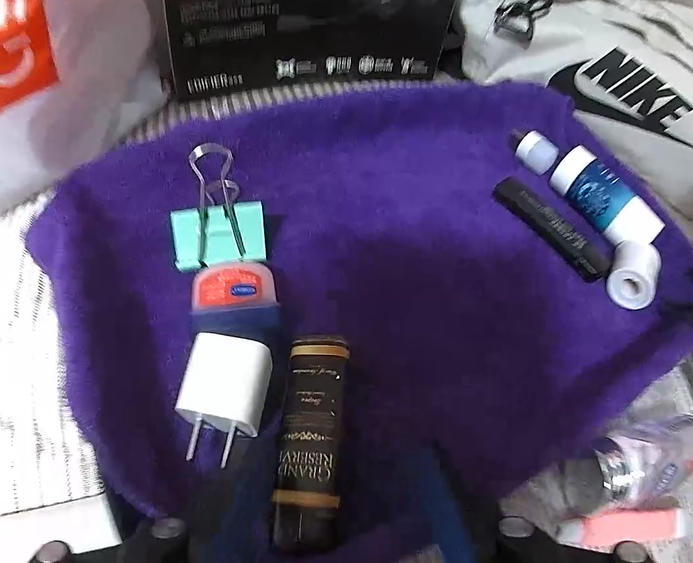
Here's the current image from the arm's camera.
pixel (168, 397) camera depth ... 14.3cm
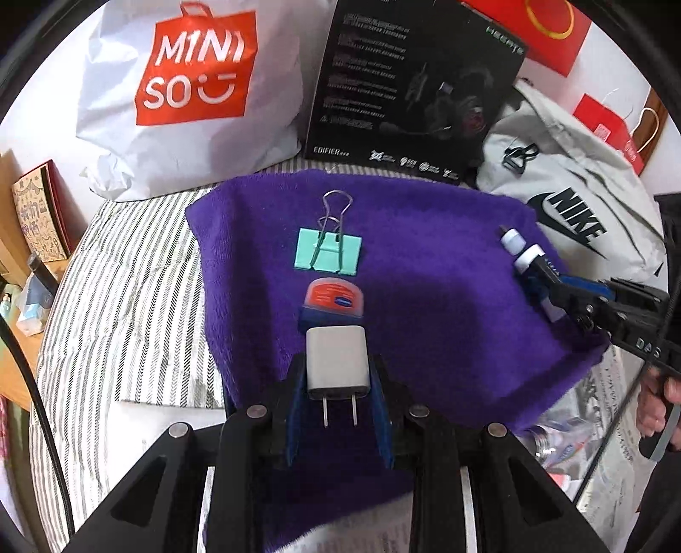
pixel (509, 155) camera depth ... 24.8cm
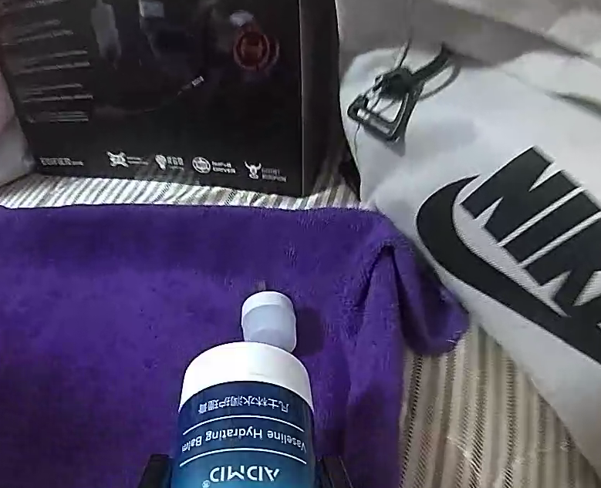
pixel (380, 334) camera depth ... 18.0cm
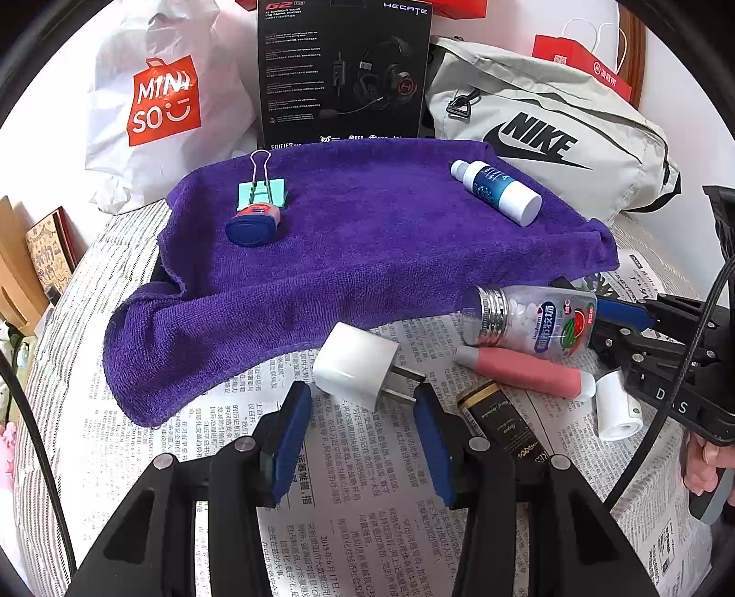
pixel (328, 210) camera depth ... 22.2cm
